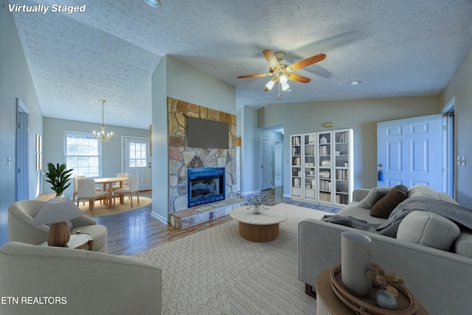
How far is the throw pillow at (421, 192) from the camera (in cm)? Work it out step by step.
Endpoints: (407, 193), (438, 195)
Actual size ≈ 36.1 cm
Size in pixels = sqrt((438 - 407)^2 + (195 - 193)^2) = 31 px
Focal length ≈ 180 px
Distance = focal length * actual size / size in pixels = 180 * 36.1 / 31 = 209.6 cm
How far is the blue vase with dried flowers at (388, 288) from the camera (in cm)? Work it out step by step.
Endpoints: (382, 268), (382, 308)
Actual size ≈ 16.6 cm
Size in pixels = 308 - 268 = 40 px
Distance = focal length * actual size / size in pixels = 180 * 16.6 / 40 = 74.7 cm
